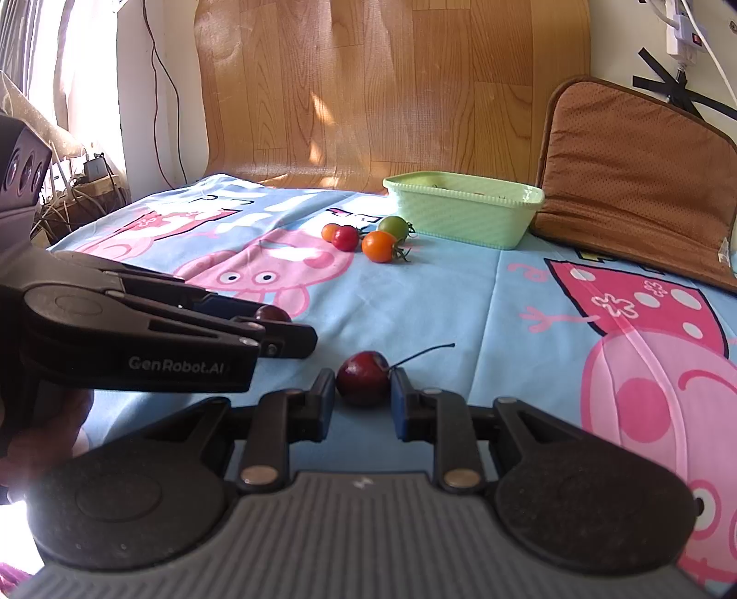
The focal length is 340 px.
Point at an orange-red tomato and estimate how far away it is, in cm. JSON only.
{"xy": [377, 246], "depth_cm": 28.7}
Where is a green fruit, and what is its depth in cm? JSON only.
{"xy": [395, 225], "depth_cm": 32.1}
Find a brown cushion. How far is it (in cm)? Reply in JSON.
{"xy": [638, 181], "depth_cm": 36.3}
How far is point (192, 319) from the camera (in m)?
0.122
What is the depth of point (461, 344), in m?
0.194
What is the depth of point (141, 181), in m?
0.696
